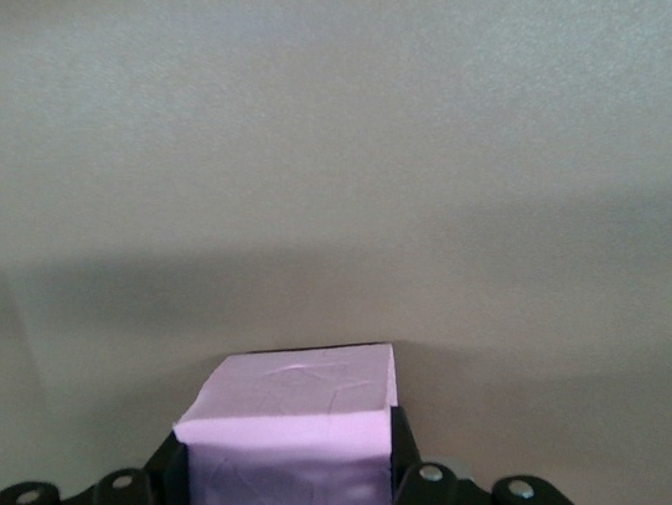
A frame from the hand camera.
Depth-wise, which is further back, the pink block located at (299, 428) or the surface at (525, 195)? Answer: surface at (525, 195)
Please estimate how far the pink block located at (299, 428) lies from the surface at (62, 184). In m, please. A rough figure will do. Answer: 0.14
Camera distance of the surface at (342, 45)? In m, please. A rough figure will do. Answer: 0.17
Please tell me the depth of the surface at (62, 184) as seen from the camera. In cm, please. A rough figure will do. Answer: 19
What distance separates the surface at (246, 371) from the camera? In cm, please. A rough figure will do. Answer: 16
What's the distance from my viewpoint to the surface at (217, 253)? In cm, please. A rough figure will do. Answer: 19
